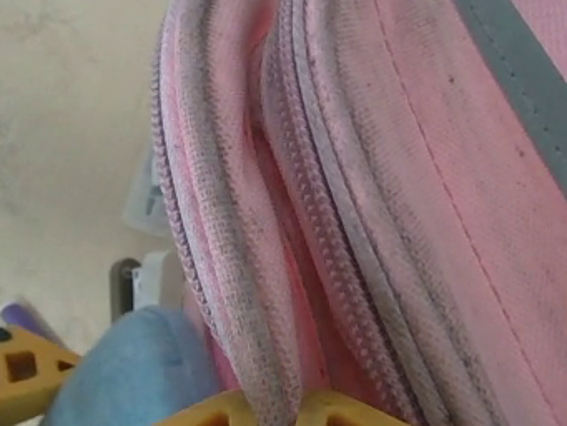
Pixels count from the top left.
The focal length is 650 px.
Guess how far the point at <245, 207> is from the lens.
3.5 inches
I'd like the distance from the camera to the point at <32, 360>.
8.6 inches
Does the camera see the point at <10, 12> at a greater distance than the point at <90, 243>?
yes
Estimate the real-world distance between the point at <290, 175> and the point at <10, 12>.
22.5 inches
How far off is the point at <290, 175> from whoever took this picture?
3.9 inches
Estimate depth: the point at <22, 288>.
19.2 inches
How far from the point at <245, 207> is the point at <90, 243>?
15.5 inches
